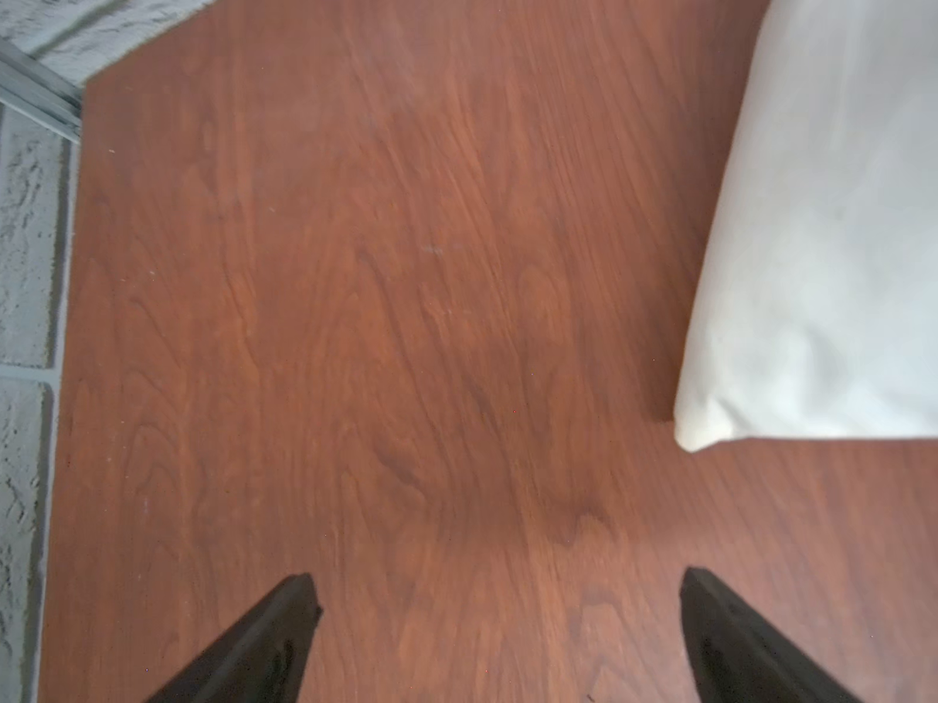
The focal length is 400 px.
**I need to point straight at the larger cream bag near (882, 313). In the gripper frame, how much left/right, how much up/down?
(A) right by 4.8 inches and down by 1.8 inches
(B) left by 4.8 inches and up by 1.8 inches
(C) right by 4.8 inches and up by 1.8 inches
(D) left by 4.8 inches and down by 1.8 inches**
C

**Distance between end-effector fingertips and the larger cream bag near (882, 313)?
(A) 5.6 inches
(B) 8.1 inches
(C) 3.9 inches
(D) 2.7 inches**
A

